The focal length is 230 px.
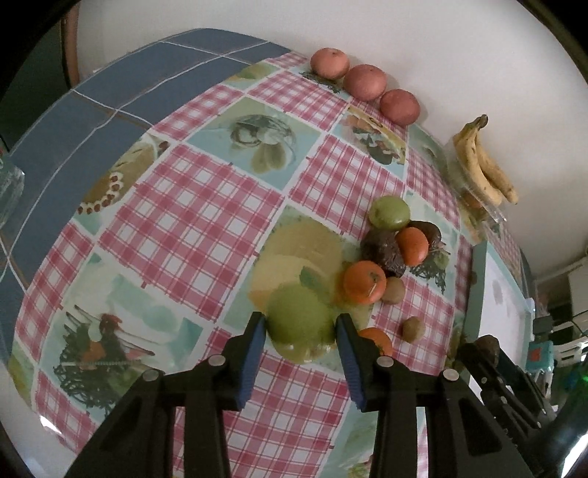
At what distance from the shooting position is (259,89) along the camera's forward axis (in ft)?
0.80

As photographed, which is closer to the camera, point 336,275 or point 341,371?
point 341,371

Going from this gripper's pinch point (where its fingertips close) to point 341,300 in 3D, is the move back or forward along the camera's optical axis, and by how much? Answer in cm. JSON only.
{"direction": "forward", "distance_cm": 5.7}

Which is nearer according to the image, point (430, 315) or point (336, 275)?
point (336, 275)

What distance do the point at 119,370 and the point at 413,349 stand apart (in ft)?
0.85

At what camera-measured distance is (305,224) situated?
0.20 metres

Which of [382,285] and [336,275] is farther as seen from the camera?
[336,275]

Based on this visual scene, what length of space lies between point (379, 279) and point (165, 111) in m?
0.29

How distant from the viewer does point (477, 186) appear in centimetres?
28.3

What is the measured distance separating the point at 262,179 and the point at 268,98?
144 mm

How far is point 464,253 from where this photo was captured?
27.7 centimetres

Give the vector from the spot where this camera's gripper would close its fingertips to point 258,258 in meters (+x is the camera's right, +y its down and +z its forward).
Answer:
(-0.030, -0.035, 0.044)

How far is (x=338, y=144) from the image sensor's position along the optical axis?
9.87 inches

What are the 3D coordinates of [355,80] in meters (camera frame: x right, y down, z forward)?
(0.100, -0.308, 0.292)

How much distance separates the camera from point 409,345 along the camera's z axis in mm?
196

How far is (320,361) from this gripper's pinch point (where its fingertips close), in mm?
59

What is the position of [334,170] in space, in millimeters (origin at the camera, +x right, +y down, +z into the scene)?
(41, -97, 234)

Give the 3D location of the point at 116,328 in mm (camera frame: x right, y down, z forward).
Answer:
(-130, 50, 117)

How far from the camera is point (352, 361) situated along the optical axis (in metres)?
0.08

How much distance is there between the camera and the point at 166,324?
0.440ft

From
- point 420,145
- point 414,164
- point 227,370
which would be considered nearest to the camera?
point 227,370

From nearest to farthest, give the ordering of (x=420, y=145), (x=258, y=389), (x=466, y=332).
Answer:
1. (x=258, y=389)
2. (x=466, y=332)
3. (x=420, y=145)

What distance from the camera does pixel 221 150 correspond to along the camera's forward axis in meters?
0.19

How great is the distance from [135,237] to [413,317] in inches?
10.05

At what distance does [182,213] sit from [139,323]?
9.2 cm

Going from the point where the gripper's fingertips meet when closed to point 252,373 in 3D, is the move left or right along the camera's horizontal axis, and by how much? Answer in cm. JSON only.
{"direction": "left", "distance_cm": 1.9}

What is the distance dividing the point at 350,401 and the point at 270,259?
0.448 ft
